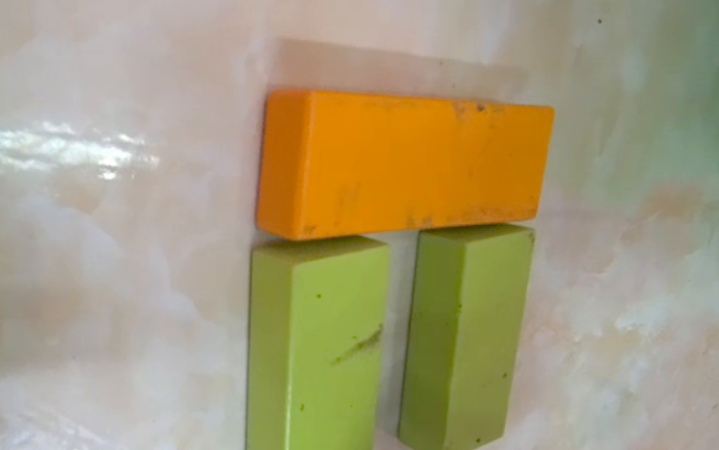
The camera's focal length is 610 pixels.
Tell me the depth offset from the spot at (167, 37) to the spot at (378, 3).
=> Roughly 4.0 cm
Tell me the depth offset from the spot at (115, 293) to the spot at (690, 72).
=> Roughly 15.9 cm
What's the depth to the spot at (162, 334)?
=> Roughly 12.4 cm
